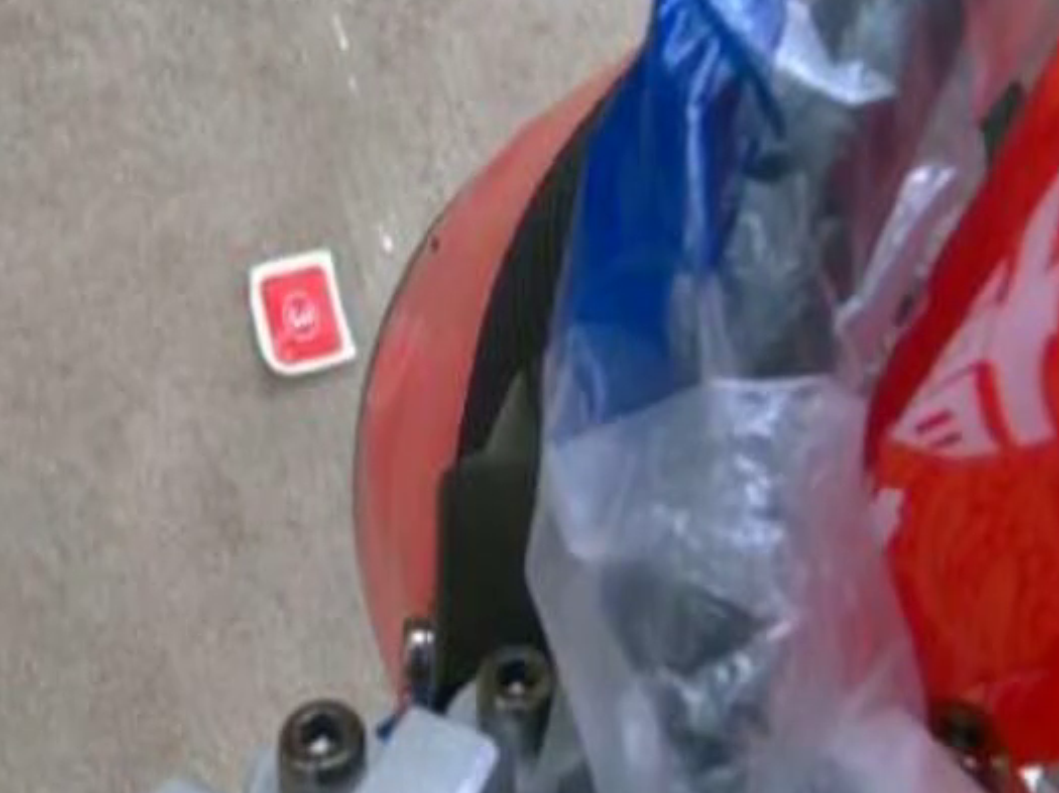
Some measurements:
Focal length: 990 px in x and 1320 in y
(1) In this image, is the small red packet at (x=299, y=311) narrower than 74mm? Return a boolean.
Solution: True
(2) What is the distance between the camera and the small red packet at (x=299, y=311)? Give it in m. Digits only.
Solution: 0.527
